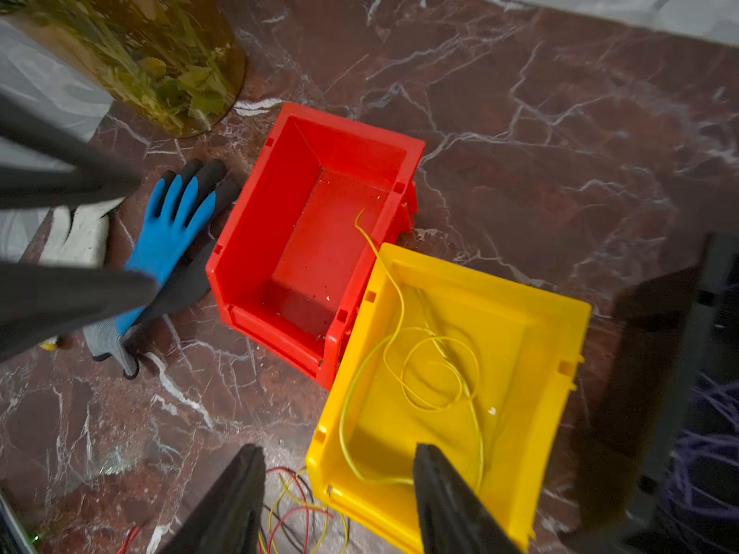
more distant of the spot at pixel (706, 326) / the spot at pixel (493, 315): the spot at pixel (493, 315)
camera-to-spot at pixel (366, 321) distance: 0.201 m
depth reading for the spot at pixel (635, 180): 0.262 m
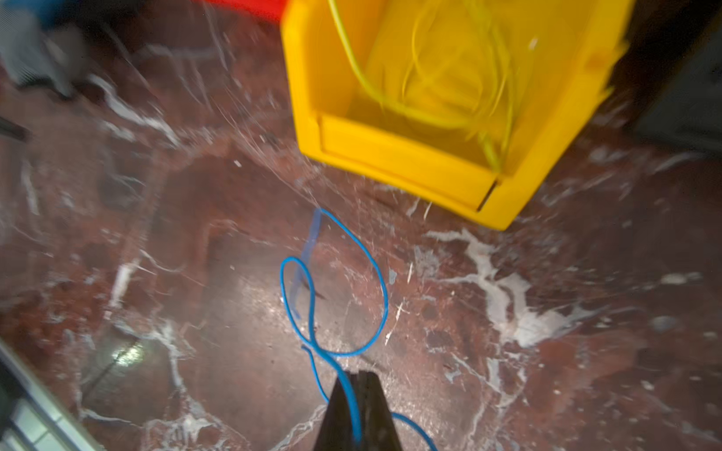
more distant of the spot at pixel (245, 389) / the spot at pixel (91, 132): the spot at pixel (91, 132)
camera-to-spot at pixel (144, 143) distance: 0.235 m
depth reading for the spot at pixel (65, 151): 0.254 m
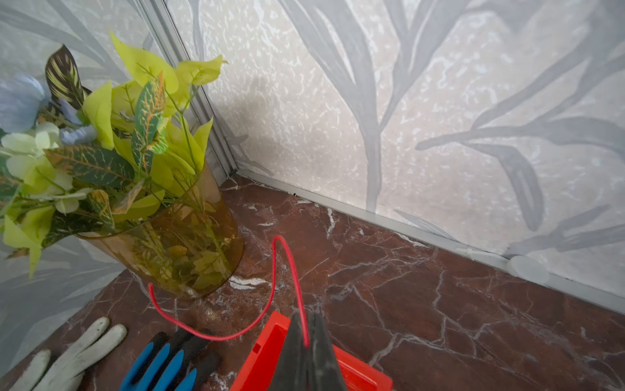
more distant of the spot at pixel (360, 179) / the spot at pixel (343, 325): the spot at pixel (360, 179)
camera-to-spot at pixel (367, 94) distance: 0.291 m
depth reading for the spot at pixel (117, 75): 0.385 m
